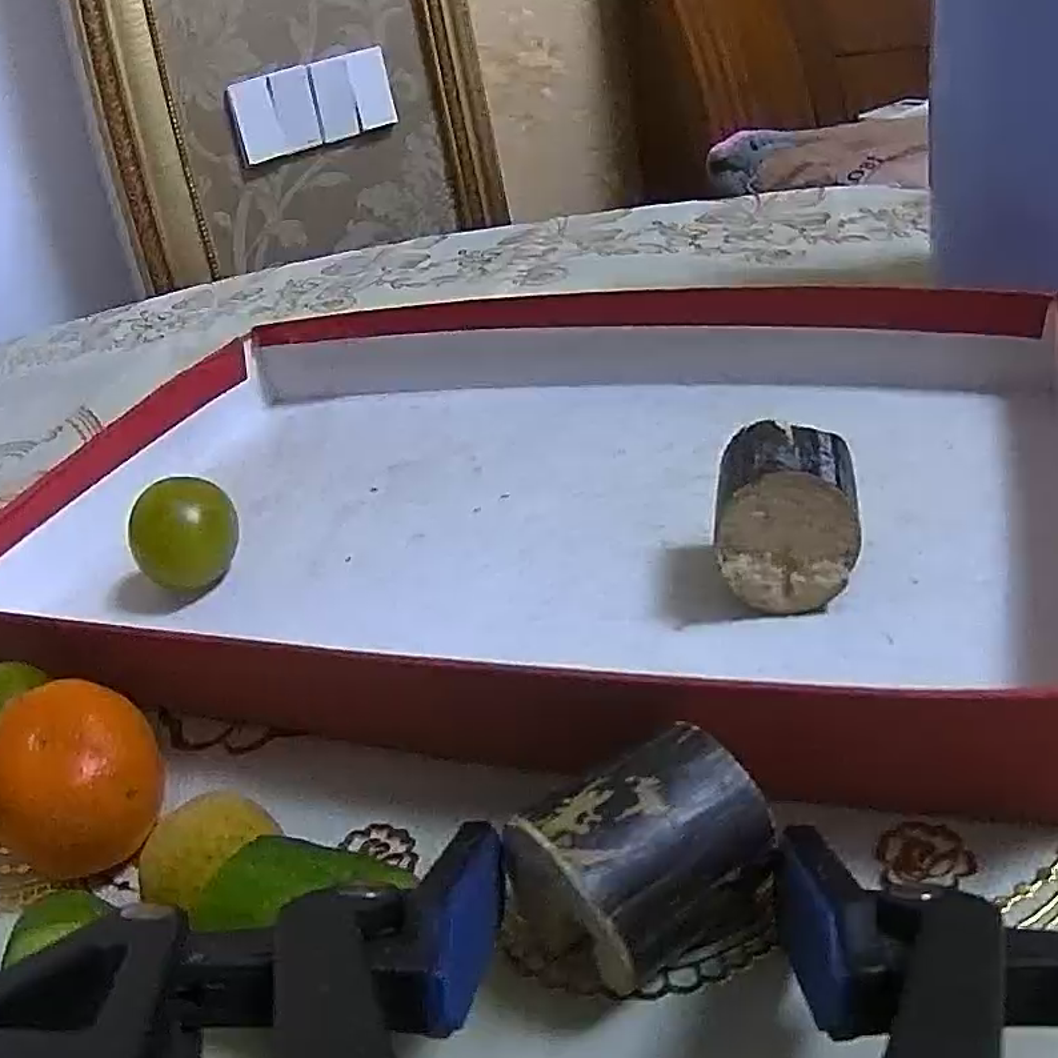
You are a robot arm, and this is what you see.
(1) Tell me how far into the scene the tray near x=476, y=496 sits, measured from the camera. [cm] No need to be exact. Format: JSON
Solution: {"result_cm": 30}
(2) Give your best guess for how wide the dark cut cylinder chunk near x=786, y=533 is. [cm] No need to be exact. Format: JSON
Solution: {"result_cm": 3}
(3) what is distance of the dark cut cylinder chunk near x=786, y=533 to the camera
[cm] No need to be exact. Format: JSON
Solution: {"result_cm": 22}
